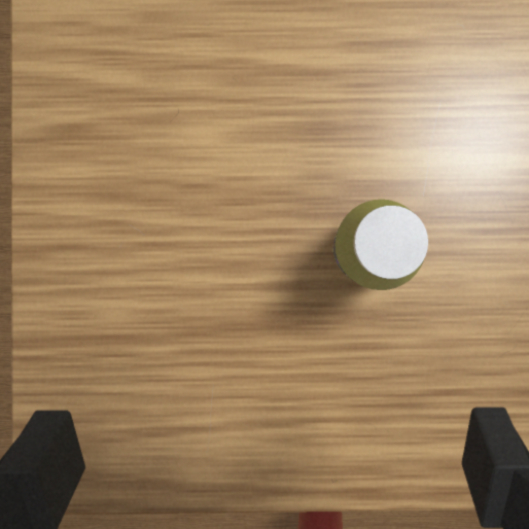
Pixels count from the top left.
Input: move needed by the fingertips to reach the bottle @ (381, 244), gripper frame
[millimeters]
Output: right: 39 mm / up: 19 mm / forward: 84 mm
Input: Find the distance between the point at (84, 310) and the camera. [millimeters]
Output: 347 mm
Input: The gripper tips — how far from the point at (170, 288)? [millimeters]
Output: 219 mm
